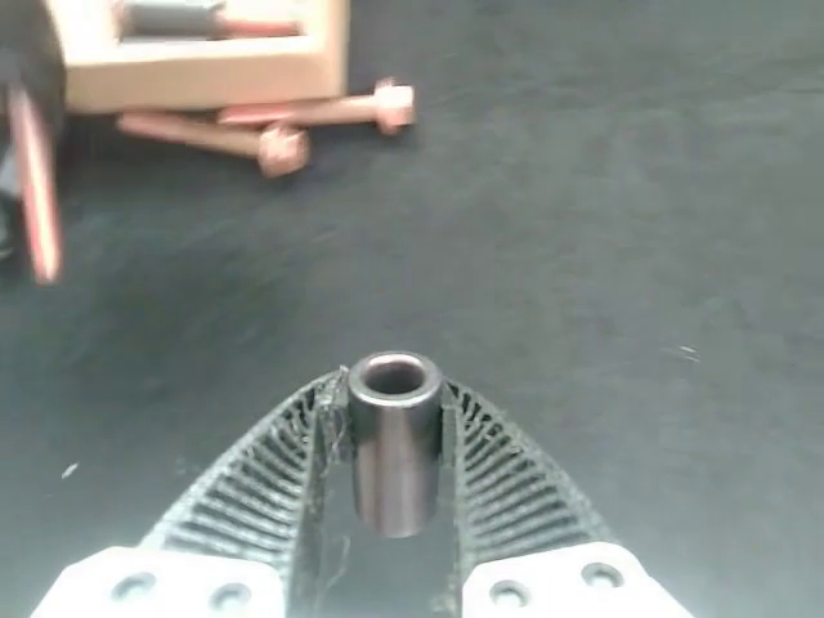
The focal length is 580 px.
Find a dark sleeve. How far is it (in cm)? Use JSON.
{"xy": [395, 451], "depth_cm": 12.0}
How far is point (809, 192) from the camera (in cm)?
22.1
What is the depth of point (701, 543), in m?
0.209
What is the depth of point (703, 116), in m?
0.229
